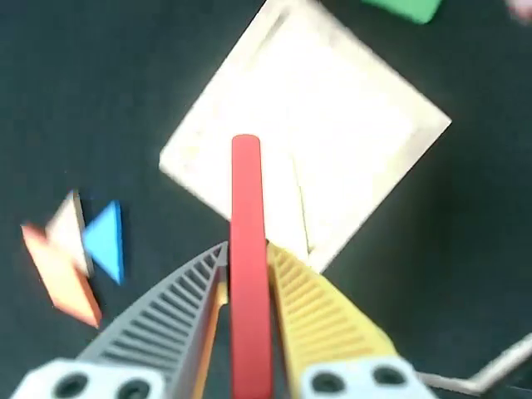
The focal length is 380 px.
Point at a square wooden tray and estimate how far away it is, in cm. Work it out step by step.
Location: (391, 108)
Edge pixels: (220, 69), (378, 205)
Size in the image = √((378 − 220)² + (205 − 69)²) = 208 px
Physical size ≈ 12.2 cm
Distance = focal length × physical size / size in the image = 380 × 12.2 / 208 = 22.3 cm
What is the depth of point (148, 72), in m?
0.23
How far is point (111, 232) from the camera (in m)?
0.25
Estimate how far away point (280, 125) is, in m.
0.23
